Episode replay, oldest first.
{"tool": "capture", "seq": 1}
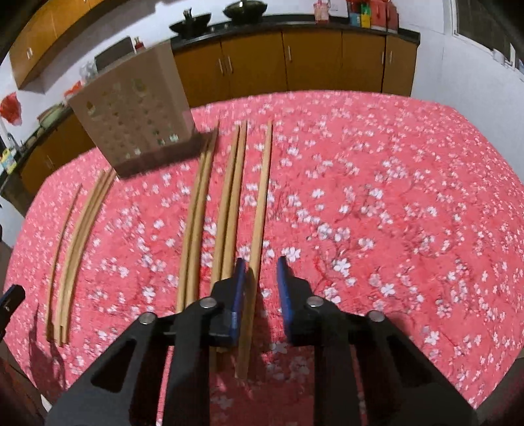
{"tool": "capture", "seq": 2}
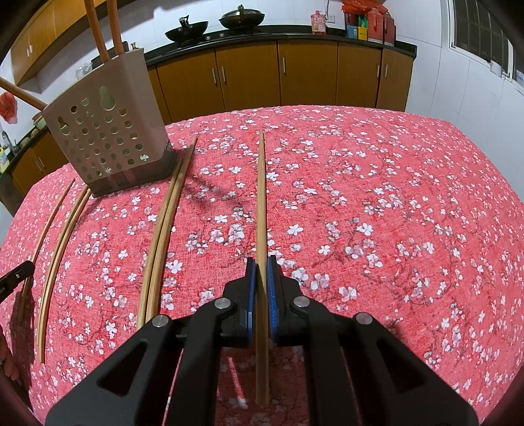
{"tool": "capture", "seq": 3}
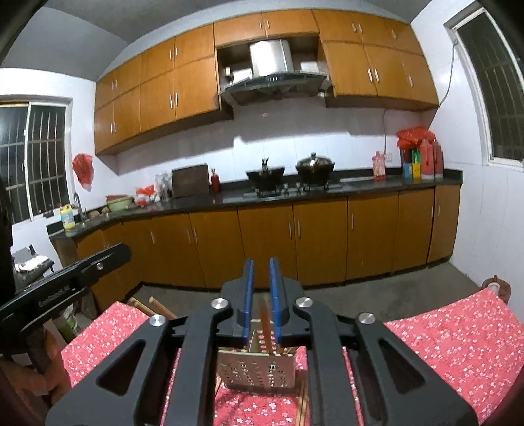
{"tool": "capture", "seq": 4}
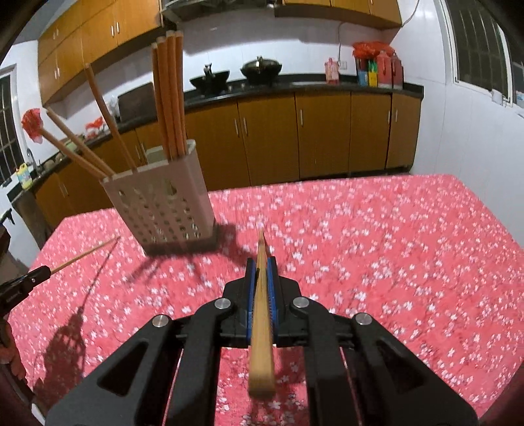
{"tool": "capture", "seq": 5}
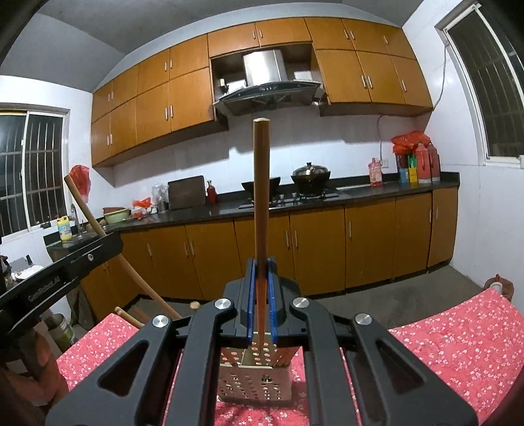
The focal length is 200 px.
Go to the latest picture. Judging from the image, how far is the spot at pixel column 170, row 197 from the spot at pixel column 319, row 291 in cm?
around 164.9cm
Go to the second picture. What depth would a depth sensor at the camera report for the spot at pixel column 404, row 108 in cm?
around 128.8cm
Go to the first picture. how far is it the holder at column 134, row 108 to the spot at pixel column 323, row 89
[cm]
around 142.0cm
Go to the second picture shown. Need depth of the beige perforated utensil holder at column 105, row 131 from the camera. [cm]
around 14.4cm
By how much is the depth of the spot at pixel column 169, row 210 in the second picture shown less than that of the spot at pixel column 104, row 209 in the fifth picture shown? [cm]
165.1cm
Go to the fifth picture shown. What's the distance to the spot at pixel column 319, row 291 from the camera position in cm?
around 141.4cm
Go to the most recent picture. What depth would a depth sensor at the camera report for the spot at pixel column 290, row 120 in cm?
around 173.4cm
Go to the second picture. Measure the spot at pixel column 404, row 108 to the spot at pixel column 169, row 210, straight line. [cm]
around 199.1cm
